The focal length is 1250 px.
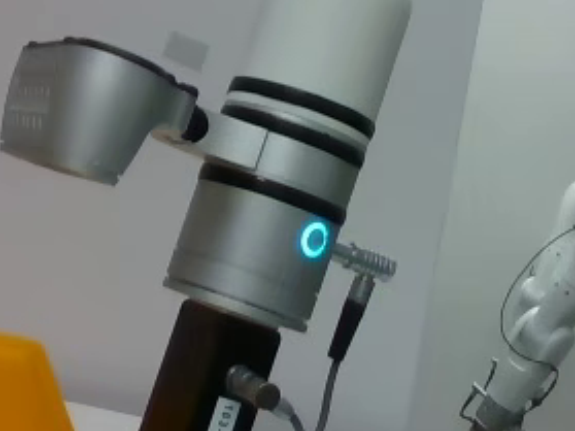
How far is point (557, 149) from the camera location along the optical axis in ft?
8.919

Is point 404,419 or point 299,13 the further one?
point 404,419

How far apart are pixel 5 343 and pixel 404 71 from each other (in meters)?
0.398

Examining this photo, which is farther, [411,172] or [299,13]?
[411,172]

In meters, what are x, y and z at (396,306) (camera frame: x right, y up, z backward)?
(0.079, -0.066, -0.913)

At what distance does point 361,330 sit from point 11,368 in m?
0.371

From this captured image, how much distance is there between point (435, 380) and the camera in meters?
2.804

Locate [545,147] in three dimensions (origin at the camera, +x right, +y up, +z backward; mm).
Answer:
(560, 148, -2720)

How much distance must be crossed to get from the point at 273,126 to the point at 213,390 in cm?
10.2

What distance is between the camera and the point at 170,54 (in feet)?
2.960

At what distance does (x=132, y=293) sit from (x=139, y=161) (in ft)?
0.322

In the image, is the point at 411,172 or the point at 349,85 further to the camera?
the point at 411,172

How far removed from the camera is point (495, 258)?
108.74 inches

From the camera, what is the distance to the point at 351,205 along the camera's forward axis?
905mm

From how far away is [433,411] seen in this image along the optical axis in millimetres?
2810

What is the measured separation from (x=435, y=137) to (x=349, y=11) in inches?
16.38

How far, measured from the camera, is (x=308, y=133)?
47.7 centimetres

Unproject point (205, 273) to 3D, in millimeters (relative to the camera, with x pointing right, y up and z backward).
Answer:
(-31, -22, -472)

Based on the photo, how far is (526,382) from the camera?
2066 millimetres

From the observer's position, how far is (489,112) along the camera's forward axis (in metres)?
2.717

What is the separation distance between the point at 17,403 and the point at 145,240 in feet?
1.098
